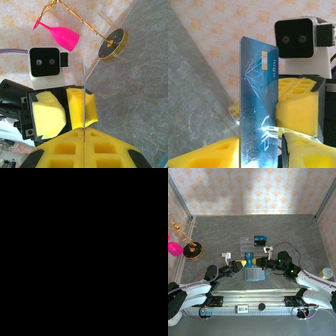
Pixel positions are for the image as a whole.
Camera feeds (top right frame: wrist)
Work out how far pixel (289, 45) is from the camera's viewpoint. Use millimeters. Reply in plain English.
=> From the lens, pixel (289, 45) is about 199 millimeters away.
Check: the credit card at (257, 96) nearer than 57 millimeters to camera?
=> No.
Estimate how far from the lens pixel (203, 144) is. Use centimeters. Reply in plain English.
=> The camera is separated from pixel (203, 144) by 42.8 centimeters.
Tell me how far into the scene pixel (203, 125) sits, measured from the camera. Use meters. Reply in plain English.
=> The camera sees pixel (203, 125) at a depth of 0.470 meters.
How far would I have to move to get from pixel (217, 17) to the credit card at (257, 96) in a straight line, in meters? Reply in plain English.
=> Measured point to point, pixel (217, 17) and the credit card at (257, 96) are 0.744 meters apart.
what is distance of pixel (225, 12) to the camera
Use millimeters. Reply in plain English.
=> The depth of pixel (225, 12) is 767 millimeters.
